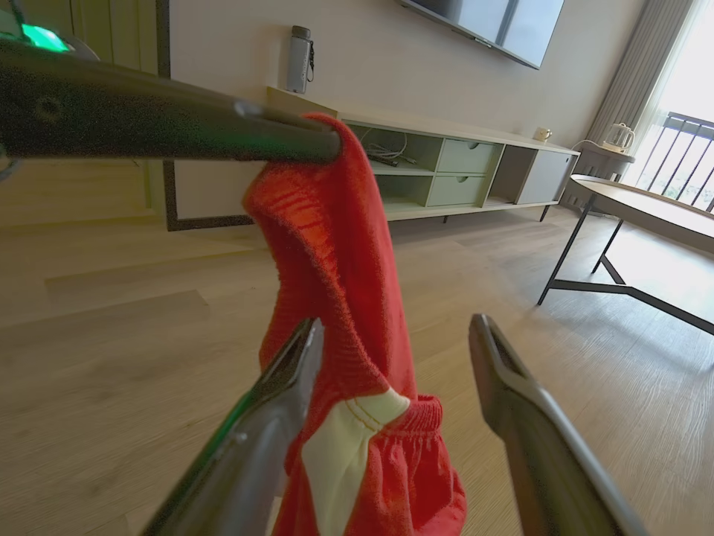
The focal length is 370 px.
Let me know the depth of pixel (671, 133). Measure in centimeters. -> 284.6 centimeters
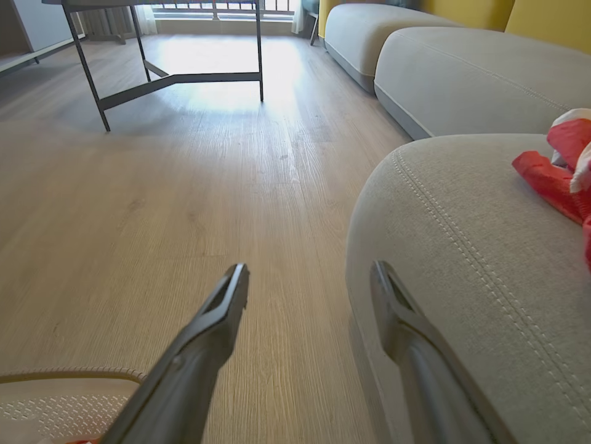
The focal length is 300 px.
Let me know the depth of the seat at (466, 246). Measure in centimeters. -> 23.5 centimeters
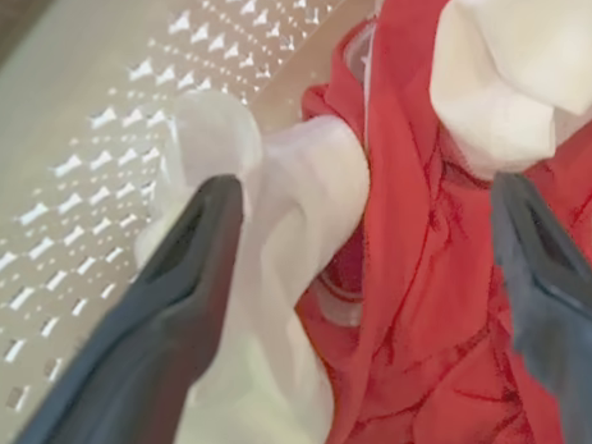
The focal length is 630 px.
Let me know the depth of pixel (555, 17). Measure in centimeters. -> 15.0 centimeters
